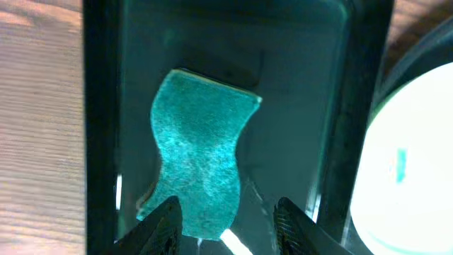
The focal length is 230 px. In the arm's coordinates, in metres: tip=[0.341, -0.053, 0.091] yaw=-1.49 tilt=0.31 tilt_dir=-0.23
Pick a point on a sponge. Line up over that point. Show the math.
Sponge: pixel (202, 152)
Going straight down, the gripper lands at: (217, 157)
Error right in the image ≈ -0.012 m
Error up in the image ≈ 0.004 m
Image right, in the arm's axes = (cos(yaw), sin(yaw)) = (cos(-1.49), sin(-1.49)) = (0.081, -0.997)
Image up, in the arm's axes = (-sin(yaw), cos(yaw)) = (0.997, 0.081)
Move = error right × image right + error up × image up = -0.012 × (0.081, -0.997) + 0.004 × (0.997, 0.081) = (0.003, 0.012) m
Target = tip + move = (0.341, -0.053) + (0.003, 0.012) = (0.344, -0.041) m
Distance to move = √(0.003² + 0.012²) = 0.012 m
Lined up before moving (within 0.02 m)? 0.012 < 0.02, so yes
